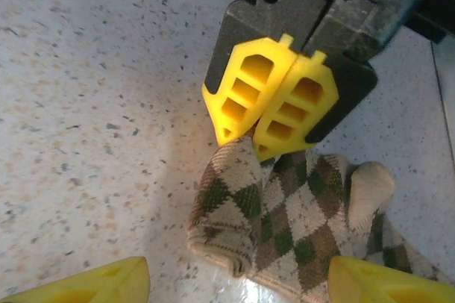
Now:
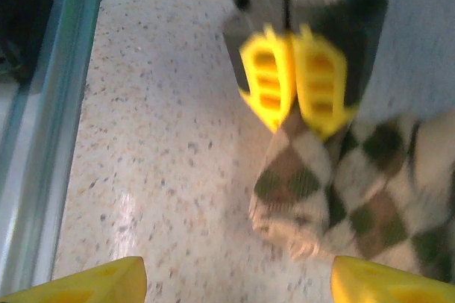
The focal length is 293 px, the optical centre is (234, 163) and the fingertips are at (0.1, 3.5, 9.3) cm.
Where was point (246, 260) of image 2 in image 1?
[158, 276]
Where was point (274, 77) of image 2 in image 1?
[253, 87]
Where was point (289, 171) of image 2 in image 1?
[239, 189]
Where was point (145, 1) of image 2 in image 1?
out of view
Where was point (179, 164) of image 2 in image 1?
[91, 147]
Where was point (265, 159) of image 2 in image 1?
[215, 169]
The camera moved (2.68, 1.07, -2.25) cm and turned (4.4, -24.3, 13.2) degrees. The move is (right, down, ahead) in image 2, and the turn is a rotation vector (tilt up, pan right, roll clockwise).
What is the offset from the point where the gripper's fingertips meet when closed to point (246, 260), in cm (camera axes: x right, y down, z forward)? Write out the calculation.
Match in image 1: (158, 276)
Lens distortion: small
Without the rotation = (158, 276) rotated by (-4.4, 24.3, -13.2) degrees = (315, 303)
Shift in x = 315 − 246 = 69 px
Pixels from centre = 315 − 234 = 81 px
Depth = (focal length × move right − pixels from centre × move ahead) ÷ shift = (293 × 2.68 − 81 × (-2.25)) ÷ 69 = (785.24 − (-182.25)) ÷ 69 = 967.49 ÷ 69 = 14.0 cm
Right of the camera = (x − centre x) × depth ÷ focal length = (246 − 234) × 14.0 ÷ 293 = 0.6 cm
Down from the camera = (y − centre y) × depth ÷ focal length = (260 − 163) × 14.0 ÷ 293 = 4.6 cm
Offset = (right, down, depth) − fingertips = (0.6, 4.6, 14.0) − (0.1, 3.5, 9.3) = (0.5, 1.1, 4.7) cm
Between the fingers? no
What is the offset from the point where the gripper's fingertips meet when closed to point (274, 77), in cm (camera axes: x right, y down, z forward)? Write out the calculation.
Match in image 1: (253, 87)
Lens distortion: small
Without the rotation = (253, 87) rotated by (-4.4, 24.3, -13.2) degrees = (369, 86)
Shift in x = 369 − 274 = 95 px
Pixels from centre = 369 − 234 = 135 px
Depth = (focal length × move right − pixels from centre × move ahead) ÷ shift = (293 × 2.68 − 135 × (-2.25)) ÷ 95 = (785.24 − (-303.75)) ÷ 95 = 1088.99 ÷ 95 = 11.5 cm
Right of the camera = (x − centre x) × depth ÷ focal length = (274 − 234) × 11.5 ÷ 293 = 1.6 cm
Down from the camera = (y − centre y) × depth ÷ focal length = (77 − 163) × 11.5 ÷ 293 = -3.4 cm
Offset = (right, down, depth) − fingertips = (1.6, -3.4, 11.5) − (0.1, 3.5, 9.3) = (1.5, -6.9, 2.2) cm
Between the fingers? no
